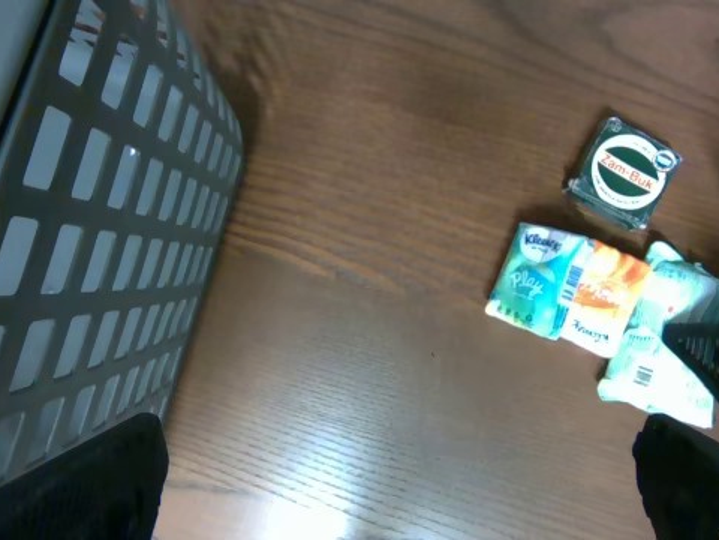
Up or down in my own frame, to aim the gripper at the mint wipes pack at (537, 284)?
down
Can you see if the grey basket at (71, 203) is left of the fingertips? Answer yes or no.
yes
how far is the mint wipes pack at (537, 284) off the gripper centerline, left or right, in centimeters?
9.8 centimeters to the right
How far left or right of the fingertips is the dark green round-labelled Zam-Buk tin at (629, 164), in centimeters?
17.3 centimeters to the right
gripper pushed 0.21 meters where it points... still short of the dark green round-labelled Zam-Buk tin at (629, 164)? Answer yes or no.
yes
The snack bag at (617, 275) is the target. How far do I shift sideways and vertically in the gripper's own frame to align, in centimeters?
16.0 centimeters to the right; 8.5 centimeters down
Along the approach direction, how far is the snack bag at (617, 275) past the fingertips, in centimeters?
24.3 centimeters
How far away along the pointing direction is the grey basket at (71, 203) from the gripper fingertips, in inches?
3.8 inches
